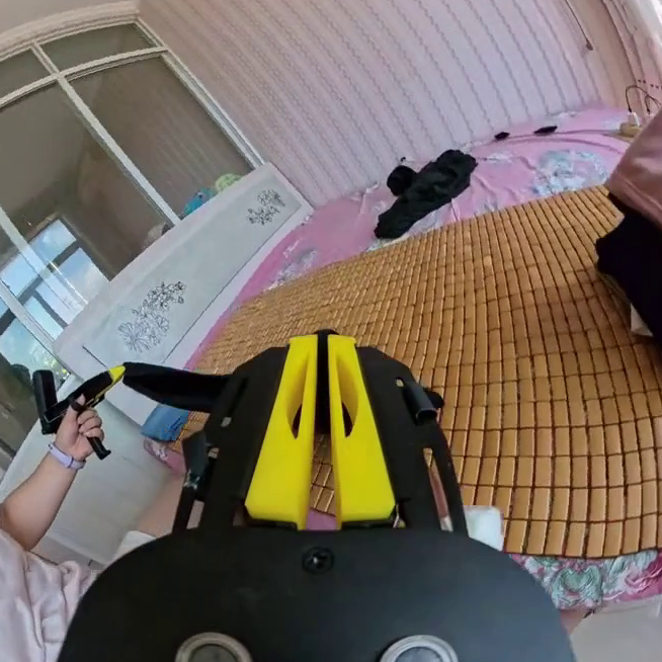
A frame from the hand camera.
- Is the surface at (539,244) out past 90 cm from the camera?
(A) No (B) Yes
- (A)
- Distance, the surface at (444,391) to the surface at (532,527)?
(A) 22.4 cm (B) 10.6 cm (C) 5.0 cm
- (A)
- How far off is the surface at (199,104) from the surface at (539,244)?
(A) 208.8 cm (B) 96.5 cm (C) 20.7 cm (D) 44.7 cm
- (A)
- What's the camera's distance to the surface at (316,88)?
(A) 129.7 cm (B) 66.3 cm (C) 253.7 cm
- (A)
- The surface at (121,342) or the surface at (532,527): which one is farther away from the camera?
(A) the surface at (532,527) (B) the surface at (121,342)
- (B)
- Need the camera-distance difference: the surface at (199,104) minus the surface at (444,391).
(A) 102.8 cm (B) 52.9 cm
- (A)
